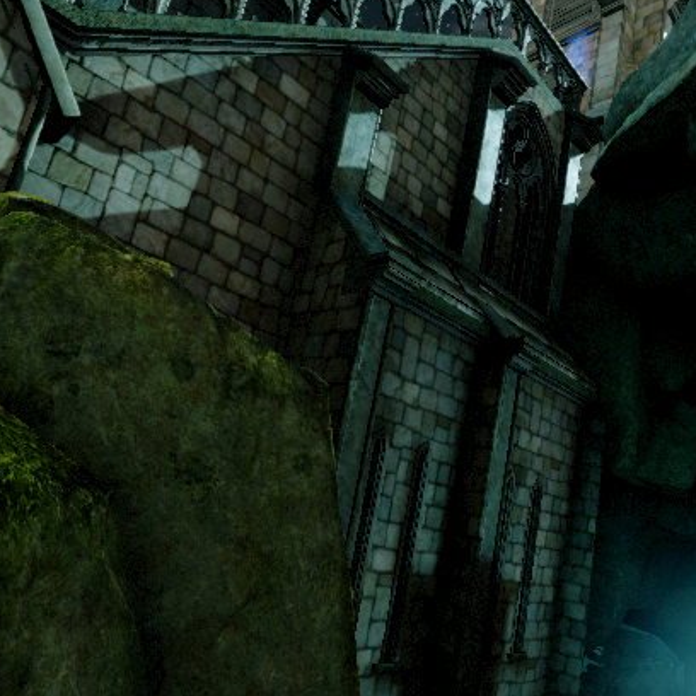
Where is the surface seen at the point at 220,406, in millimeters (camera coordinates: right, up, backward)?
(-580, -270, -2441)

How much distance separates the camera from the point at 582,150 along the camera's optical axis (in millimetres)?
13301

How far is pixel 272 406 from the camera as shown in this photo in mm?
2645

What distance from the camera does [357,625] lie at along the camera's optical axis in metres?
6.98

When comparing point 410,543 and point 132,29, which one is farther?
point 410,543

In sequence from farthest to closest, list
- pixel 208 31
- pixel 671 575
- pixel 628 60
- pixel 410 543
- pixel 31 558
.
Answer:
pixel 628 60
pixel 671 575
pixel 410 543
pixel 208 31
pixel 31 558

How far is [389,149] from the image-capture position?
9.34m

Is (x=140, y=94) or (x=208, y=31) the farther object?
(x=208, y=31)

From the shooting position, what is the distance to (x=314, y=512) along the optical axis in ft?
8.20

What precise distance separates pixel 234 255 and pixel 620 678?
14.1 m

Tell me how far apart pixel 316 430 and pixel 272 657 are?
106 cm

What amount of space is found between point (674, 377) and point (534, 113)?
6.40 m

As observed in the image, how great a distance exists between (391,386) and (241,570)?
5614 mm

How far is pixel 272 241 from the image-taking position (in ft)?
24.9

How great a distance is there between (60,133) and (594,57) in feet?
59.8

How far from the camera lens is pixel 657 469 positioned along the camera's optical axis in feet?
36.4

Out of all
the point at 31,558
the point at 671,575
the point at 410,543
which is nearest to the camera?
the point at 31,558

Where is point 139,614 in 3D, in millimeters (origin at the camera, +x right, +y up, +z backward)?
(-714, -910, -1795)

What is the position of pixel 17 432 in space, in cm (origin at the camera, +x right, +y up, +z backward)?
(-108, -28, -173)

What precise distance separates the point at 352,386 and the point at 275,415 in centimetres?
371

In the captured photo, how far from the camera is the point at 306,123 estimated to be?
8.11m

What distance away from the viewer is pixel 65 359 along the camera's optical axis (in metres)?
2.08

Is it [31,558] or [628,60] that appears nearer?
[31,558]
